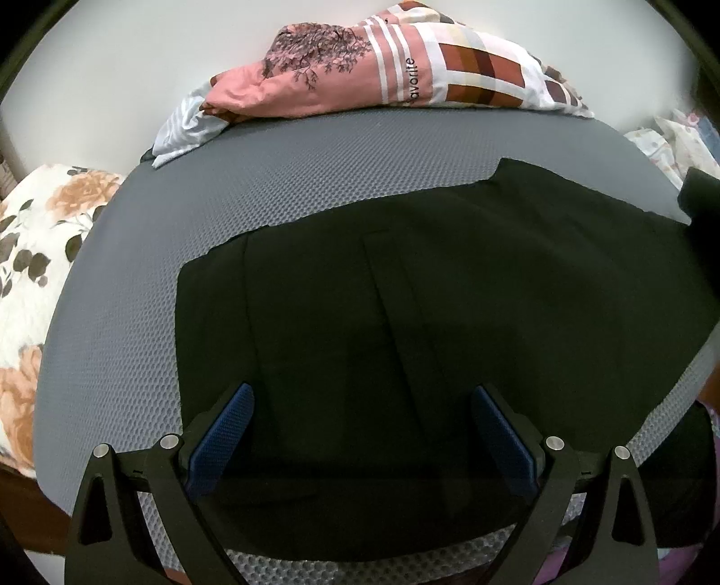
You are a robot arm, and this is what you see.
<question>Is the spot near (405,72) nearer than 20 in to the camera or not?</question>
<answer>Yes.</answer>
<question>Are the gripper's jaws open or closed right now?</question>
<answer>Open</answer>
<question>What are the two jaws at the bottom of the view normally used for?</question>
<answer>They are used for gripping and picking things up.</answer>
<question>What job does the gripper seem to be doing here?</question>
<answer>It seems to be handling or folding a piece of dark clothing laid out on a grey surface.</answer>
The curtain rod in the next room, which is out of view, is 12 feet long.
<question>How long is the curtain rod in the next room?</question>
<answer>The curtain rod is 12 feet long.</answer>
